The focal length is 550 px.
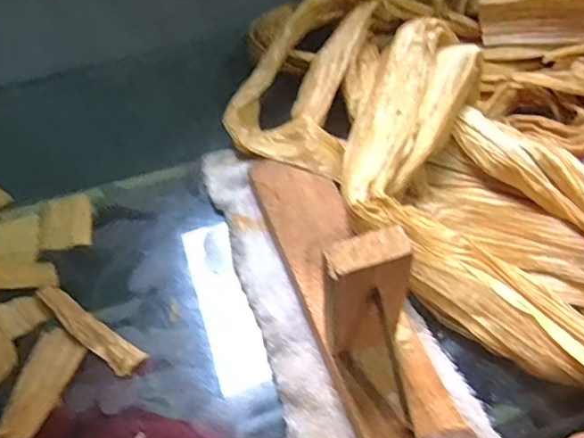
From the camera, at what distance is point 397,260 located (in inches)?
10.62

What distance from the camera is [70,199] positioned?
0.441 metres

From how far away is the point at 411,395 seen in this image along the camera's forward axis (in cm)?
32.8

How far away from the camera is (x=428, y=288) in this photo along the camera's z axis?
1.206 feet

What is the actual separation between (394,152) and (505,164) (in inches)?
3.43

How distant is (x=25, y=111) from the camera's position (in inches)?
21.76

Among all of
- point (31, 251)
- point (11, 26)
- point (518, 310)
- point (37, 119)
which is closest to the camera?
point (518, 310)

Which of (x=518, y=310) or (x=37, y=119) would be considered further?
(x=37, y=119)

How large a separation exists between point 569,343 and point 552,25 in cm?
29.3

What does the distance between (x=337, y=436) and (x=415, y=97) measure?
0.843 ft

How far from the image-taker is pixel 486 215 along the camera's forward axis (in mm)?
405

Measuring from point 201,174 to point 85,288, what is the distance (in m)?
0.131

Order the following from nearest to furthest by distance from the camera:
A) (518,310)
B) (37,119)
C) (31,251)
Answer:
(518,310)
(31,251)
(37,119)

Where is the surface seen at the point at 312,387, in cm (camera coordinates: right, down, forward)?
(1.3, 10.7, 34.5)

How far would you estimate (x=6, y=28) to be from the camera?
1.631 feet

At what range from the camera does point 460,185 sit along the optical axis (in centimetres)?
44.2

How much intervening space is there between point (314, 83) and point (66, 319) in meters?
0.273

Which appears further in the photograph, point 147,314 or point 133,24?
point 133,24

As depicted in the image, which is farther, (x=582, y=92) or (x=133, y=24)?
(x=133, y=24)

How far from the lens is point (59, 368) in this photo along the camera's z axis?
354mm

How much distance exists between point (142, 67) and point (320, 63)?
0.657ft

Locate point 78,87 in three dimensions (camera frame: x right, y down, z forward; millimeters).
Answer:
(-219, -134, 561)

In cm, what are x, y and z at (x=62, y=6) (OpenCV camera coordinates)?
(-20.9, -19.3, 49.9)
